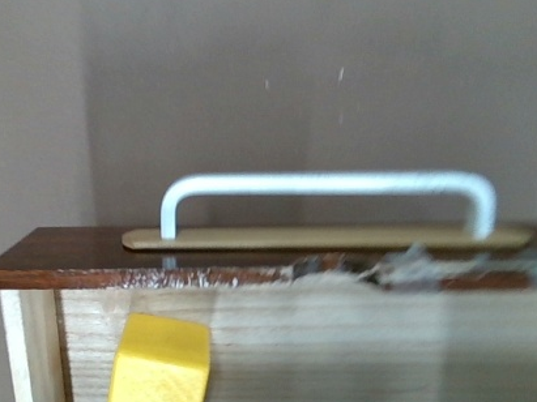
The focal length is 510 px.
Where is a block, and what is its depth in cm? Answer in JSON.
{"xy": [158, 379], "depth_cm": 26.0}
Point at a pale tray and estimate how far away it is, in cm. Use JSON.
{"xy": [367, 350], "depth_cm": 30.5}
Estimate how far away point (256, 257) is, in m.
0.234
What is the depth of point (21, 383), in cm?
26.1
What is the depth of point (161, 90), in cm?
37.2
